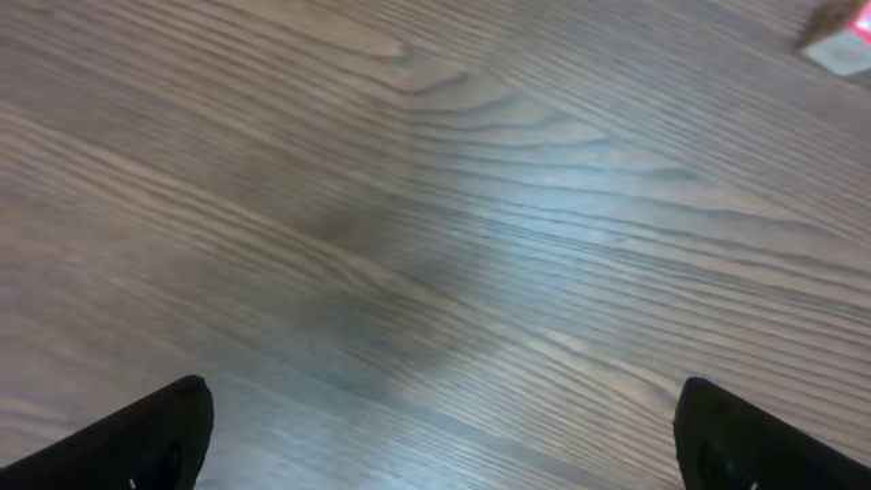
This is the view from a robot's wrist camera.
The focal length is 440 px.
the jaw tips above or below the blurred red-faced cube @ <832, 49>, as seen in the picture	Below.
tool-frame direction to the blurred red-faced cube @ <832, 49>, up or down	Up.
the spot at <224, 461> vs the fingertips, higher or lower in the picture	Lower.
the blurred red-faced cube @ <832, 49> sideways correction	21 cm to the right.
